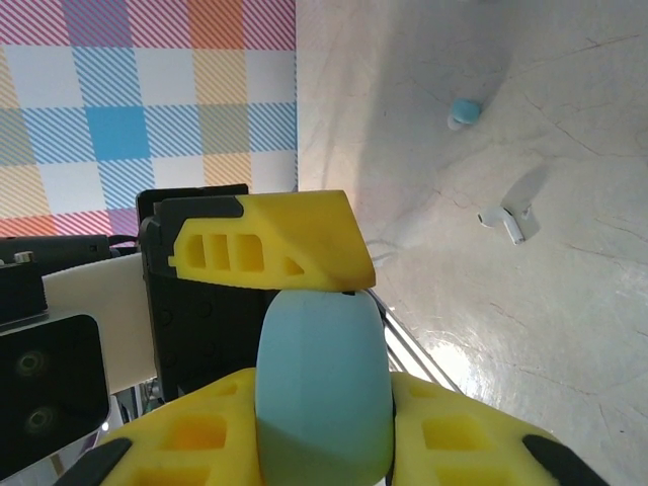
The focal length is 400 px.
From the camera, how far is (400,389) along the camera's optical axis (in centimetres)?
8.4

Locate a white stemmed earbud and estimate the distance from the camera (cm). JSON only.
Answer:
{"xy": [509, 216], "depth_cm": 24.8}

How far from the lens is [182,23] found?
0.629 metres

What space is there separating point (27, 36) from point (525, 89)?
2.231 feet

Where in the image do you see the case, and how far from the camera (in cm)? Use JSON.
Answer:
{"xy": [324, 385], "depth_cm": 7.4}

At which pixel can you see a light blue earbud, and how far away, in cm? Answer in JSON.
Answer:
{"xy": [464, 111], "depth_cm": 26.4}

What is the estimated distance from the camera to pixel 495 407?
0.940 ft

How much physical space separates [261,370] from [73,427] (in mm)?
89

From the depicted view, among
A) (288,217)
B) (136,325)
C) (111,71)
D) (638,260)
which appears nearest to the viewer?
(288,217)

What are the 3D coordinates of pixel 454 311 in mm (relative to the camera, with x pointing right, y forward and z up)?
(109, 321, -54)

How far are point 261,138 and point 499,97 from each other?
552 mm

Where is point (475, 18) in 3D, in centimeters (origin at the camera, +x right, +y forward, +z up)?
(10.2, 25.8, 14.8)

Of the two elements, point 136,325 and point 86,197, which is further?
point 86,197

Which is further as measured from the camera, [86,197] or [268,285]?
[86,197]

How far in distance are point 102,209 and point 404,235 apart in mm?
567

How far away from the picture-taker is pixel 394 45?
1.174 feet

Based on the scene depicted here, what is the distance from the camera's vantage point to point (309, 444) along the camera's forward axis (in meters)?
0.072

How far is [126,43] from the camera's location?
616 mm

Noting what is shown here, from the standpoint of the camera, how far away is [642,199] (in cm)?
17.6

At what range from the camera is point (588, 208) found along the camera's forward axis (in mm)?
201
